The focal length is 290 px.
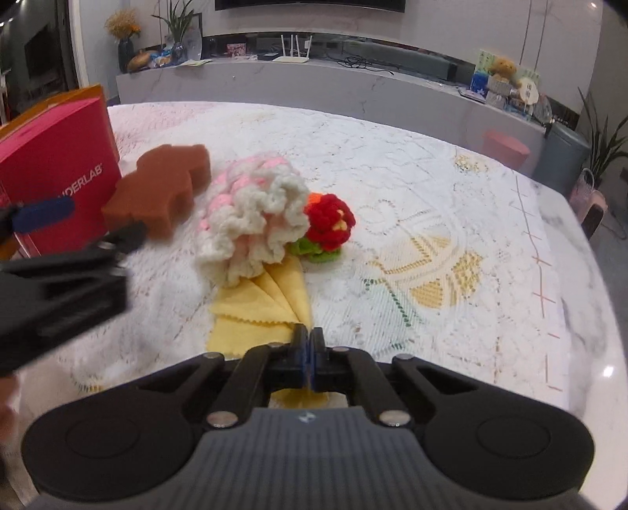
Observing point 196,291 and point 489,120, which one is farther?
point 489,120

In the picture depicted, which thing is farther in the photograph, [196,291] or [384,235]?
[384,235]

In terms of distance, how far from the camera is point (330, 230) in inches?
7.52

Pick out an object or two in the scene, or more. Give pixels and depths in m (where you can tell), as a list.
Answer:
- folded yellow zigzag-edged cloth (257, 310): 0.177 m
- lace tablecloth (412, 220)

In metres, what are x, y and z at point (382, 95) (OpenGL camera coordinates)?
(0.366, 0.853, -1.281)

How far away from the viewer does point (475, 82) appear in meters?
1.189

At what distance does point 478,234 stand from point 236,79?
1.740m

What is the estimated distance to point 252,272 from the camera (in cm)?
18.7

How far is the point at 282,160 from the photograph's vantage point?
0.590 ft

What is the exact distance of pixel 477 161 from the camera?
351 millimetres

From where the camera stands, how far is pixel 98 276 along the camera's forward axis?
0.104m

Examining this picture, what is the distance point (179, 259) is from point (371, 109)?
146.7 cm

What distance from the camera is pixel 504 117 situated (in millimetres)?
1077

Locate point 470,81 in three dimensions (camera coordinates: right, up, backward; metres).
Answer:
(0.908, 1.035, -1.236)

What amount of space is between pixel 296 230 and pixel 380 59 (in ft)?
5.609

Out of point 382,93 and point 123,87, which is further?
point 123,87

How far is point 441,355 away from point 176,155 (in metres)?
0.278

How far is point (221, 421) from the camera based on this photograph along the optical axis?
0.054m
